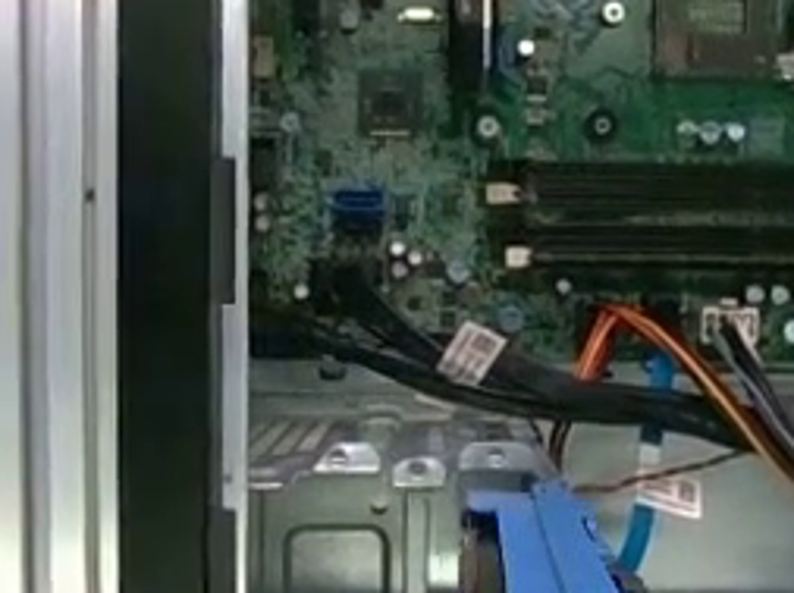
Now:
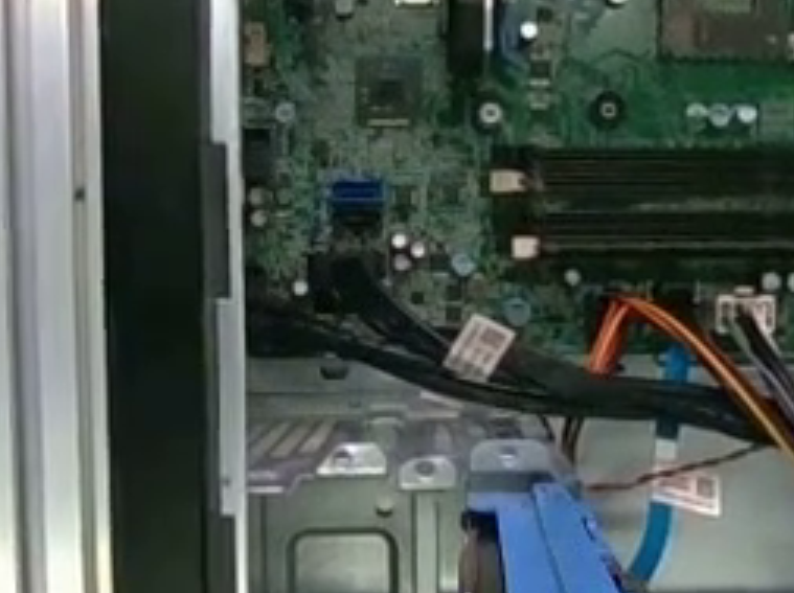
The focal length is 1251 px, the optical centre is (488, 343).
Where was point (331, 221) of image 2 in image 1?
[332, 228]
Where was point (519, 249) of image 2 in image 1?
[512, 258]
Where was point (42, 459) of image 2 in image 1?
[48, 452]
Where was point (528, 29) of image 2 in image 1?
[526, 47]
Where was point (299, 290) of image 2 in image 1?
[300, 294]
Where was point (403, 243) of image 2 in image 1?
[401, 250]
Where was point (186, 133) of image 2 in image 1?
[197, 147]
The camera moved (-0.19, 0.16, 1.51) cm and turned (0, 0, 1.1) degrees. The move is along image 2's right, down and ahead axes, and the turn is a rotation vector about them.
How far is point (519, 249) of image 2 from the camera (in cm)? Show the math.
Match in image 1: (512, 258)
Lens distortion: small
Without the rotation = (512, 258) rotated by (0, 0, -1.1) degrees = (510, 258)
Disparity in x = 510 - 519 = -9 px, too small to triangulate
Estimated depth ≈ 38.7 cm
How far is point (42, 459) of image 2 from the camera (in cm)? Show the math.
Match in image 1: (48, 452)
Lens distortion: small
Without the rotation = (48, 452) rotated by (0, 0, -1.1) degrees = (50, 460)
Disparity in x = 50 - 42 = 8 px, too small to triangulate
Estimated depth ≈ 42.1 cm
